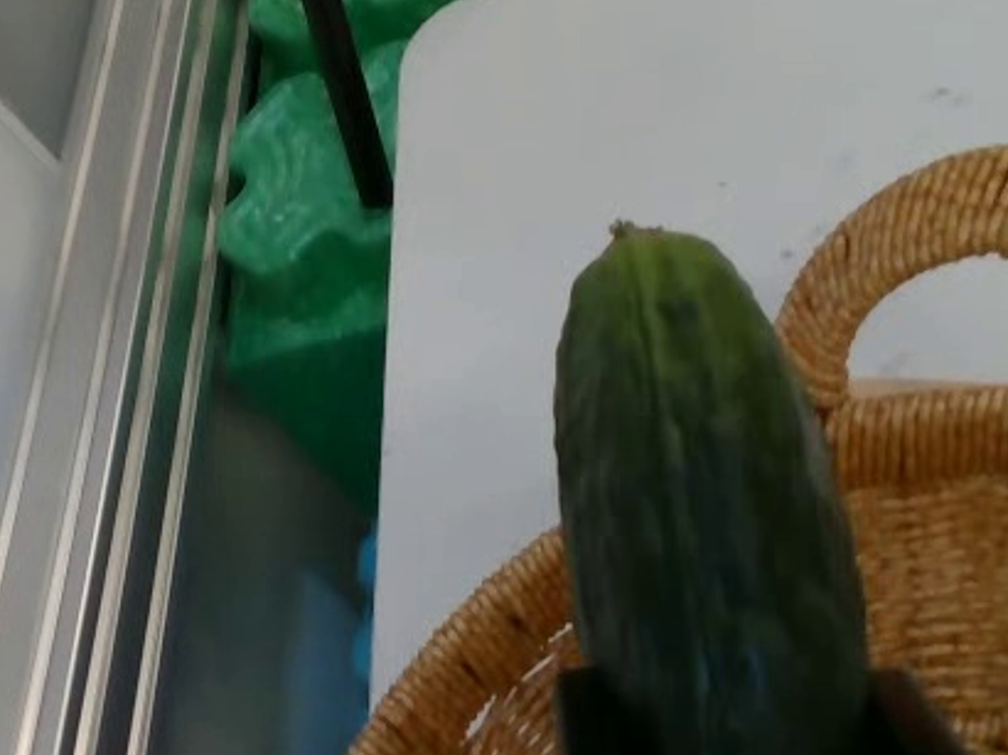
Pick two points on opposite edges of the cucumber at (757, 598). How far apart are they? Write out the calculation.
True size ≈ 3.2 cm
Endpoints: (577, 623), (862, 584)
Size in pixels = √((862 − 577)² + (623 − 584)²) = 288 px
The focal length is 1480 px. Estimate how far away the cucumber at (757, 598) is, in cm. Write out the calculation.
Depth = focal length × true size ÷ size in pixels = 1480 × 3.2 ÷ 288 = 16.4 cm
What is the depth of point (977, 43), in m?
0.47
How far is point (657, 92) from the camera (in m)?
0.52
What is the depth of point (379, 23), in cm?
71.8
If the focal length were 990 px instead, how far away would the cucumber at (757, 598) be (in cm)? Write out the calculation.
Depth = focal length × true size ÷ size in pixels = 990 × 3.2 ÷ 288 = 11.0 cm
